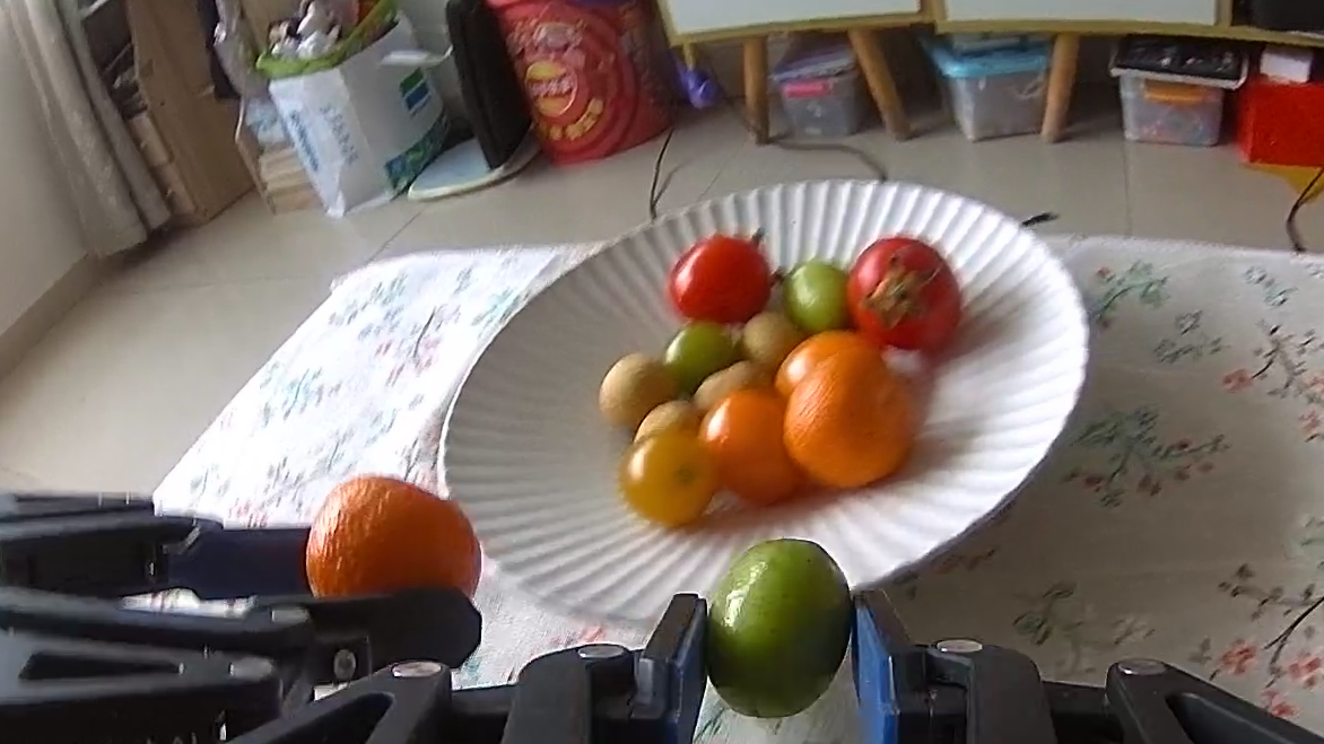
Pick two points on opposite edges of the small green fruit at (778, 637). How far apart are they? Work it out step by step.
True span: about 3.0 cm
Opposite edges: (773, 719), (785, 539)
Span in the image = sqrt((785 - 773)^2 + (719 - 539)^2) = 180 px
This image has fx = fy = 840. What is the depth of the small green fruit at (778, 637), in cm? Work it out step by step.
Distance from the camera = focal length * true span / span in the image = 840 * 3.0 / 180 = 14.0 cm
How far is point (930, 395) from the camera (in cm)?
26.0
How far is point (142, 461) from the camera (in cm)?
103.0
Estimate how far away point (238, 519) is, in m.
0.322
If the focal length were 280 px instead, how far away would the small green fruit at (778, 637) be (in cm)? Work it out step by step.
Distance from the camera = focal length * true span / span in the image = 280 * 3.0 / 180 = 4.7 cm
